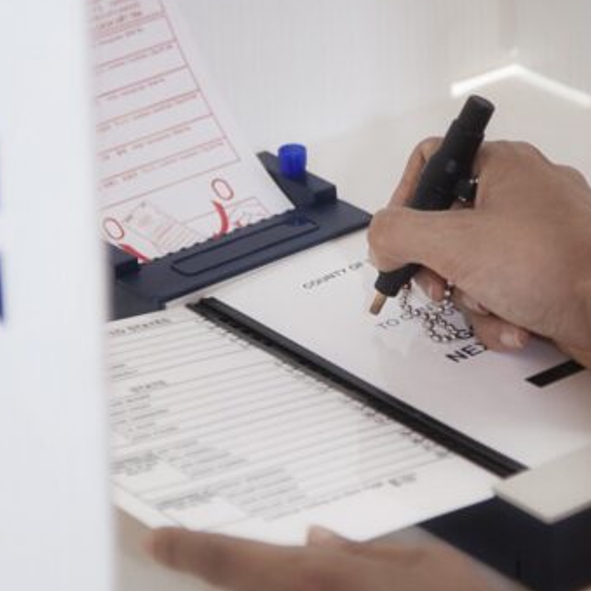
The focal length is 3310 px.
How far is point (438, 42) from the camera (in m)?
1.912
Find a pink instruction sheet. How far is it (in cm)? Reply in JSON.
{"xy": [159, 105], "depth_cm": 168.6}
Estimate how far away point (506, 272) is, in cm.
155.6
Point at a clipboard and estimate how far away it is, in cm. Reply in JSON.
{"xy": [525, 504], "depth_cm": 140.6}
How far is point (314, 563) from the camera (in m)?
1.324
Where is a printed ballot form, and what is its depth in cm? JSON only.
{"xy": [330, 438], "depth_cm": 147.1}
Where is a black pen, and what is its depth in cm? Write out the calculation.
Location: (441, 183)
Endpoints: (372, 314), (483, 100)
Span in pixels = √((483 - 372)² + (314 - 100)²) = 241 px
True span ≈ 11.9 cm
Depth = focal length × true span / span in pixels = 3310 × 11.9 / 241 = 163.4 cm
